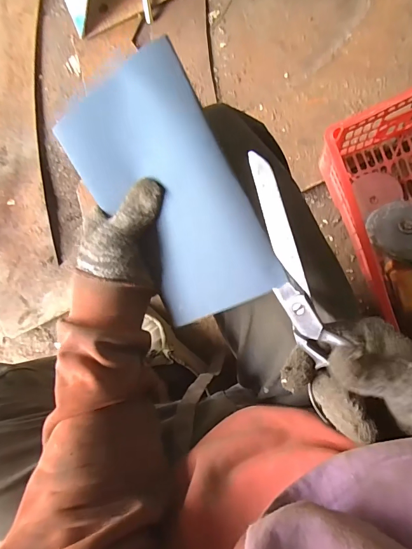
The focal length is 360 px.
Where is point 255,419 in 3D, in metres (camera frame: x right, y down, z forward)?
(0.047, 0.135, 0.332)

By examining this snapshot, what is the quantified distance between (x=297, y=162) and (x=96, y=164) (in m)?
0.465

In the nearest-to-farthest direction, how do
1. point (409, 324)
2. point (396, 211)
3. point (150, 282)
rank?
point (150, 282), point (409, 324), point (396, 211)

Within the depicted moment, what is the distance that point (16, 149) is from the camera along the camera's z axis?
77.8 centimetres

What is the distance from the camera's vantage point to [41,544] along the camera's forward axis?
27.6cm

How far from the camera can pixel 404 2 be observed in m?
0.704

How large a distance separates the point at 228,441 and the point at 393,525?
5.81 inches

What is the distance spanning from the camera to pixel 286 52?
73.5cm

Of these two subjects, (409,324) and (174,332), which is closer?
(409,324)

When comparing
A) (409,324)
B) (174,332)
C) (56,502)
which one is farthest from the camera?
(174,332)

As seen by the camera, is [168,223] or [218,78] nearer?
[168,223]

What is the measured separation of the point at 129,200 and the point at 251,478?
0.883 feet

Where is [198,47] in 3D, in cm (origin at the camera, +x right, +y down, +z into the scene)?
(-1.7, -48.3, 75.8)

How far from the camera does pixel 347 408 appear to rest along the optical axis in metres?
0.273

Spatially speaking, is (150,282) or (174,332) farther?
(174,332)

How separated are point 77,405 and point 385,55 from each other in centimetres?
81.0

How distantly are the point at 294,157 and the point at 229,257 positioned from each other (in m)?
0.460

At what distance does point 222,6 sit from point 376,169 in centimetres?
48.8

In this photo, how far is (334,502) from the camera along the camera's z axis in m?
0.259

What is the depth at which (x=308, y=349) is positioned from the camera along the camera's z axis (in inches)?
11.86

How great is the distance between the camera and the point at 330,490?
26.2 centimetres

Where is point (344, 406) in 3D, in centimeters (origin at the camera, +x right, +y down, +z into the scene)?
(10.7, 10.2, 27.4)

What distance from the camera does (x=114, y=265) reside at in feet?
1.075
